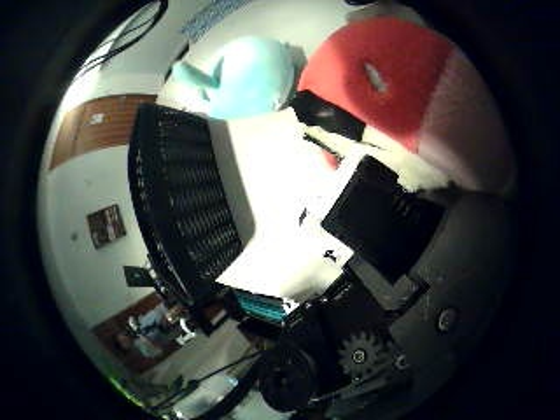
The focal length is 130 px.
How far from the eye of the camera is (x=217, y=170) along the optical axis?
24.0cm

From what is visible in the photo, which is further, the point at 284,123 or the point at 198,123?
the point at 198,123

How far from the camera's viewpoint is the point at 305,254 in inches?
7.94

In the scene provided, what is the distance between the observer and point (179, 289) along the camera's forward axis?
204 mm

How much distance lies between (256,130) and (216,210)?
0.152 meters

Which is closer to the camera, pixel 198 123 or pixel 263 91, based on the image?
pixel 263 91

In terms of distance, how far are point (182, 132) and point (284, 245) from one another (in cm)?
26.2

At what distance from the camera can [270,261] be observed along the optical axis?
0.791 feet

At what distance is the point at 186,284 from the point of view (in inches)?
5.61

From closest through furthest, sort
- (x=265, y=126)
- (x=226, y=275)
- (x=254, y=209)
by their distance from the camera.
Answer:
(x=265, y=126), (x=254, y=209), (x=226, y=275)

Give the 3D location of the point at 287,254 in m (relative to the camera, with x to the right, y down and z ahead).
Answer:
(0.018, 0.082, 0.218)

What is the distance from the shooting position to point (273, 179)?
0.194 meters

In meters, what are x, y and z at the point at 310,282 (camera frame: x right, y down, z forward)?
(0.059, 0.134, 0.211)

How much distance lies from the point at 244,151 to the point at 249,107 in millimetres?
87

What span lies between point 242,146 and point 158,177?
0.451ft

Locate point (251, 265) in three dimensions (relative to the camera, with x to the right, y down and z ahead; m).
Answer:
(-0.057, 0.127, 0.271)

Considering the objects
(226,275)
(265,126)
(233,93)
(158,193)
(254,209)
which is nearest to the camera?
(233,93)

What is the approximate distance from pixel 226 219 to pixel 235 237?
39 millimetres

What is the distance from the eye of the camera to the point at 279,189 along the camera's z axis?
0.194 meters

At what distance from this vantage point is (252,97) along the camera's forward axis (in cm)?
10.8

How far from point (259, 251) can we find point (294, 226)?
0.095 m

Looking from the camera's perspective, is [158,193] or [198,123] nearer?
[158,193]

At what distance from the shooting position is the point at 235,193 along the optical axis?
23.8 cm
